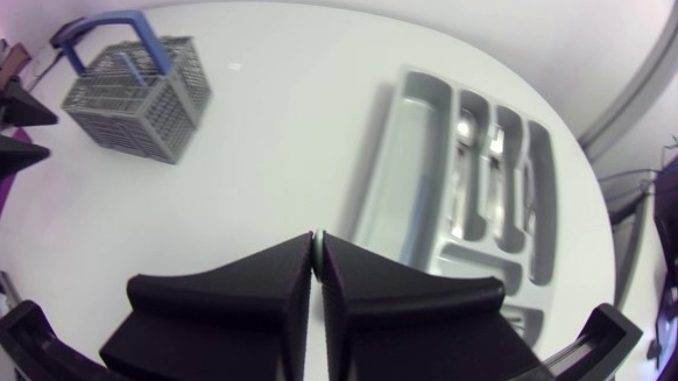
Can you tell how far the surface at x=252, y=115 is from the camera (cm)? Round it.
Approx. 37 cm.
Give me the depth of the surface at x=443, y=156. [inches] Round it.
Approx. 13 in.
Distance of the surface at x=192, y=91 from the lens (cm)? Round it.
Approx. 31 cm.
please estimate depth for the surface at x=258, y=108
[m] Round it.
Approx. 0.37 m.
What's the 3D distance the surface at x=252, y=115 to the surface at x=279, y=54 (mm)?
Approx. 152 mm.
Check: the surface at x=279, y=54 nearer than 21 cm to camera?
No.
